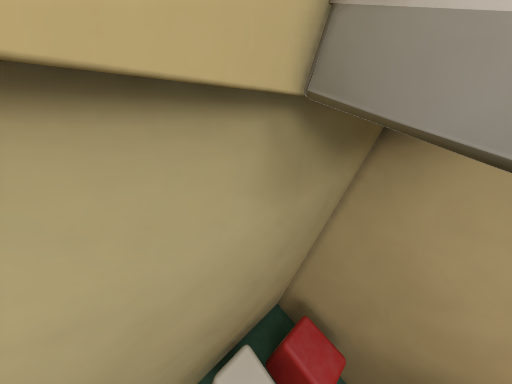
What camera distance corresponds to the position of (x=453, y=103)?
0.451ft

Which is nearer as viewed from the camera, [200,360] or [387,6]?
[387,6]

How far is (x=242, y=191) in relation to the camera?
34.1 cm

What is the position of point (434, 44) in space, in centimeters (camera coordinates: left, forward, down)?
(-12.8, 13.7, -10.6)

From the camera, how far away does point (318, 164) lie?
0.515 meters

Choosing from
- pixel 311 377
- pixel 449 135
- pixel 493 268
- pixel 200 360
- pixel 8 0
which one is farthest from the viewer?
pixel 311 377

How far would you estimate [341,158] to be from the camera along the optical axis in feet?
2.038

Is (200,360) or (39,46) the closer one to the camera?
(39,46)

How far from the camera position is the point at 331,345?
42.55 inches

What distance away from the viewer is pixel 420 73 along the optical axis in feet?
0.477

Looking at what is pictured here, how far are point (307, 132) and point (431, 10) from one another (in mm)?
249

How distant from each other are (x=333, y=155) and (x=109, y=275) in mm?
559

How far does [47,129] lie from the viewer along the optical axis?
13.4cm

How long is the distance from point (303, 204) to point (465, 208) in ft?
1.897

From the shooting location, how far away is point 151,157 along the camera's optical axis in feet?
0.642

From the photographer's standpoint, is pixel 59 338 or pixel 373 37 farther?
pixel 59 338

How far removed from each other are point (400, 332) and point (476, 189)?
30.08 inches

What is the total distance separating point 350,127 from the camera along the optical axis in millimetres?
524

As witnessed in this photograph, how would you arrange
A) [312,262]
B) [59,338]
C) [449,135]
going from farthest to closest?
1. [312,262]
2. [59,338]
3. [449,135]

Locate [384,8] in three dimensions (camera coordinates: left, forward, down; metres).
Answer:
(-0.101, 0.150, -0.145)

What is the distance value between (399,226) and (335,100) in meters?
0.862

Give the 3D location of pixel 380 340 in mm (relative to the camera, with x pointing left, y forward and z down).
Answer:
(-671, 1027, 800)

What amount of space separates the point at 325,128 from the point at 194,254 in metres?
0.378
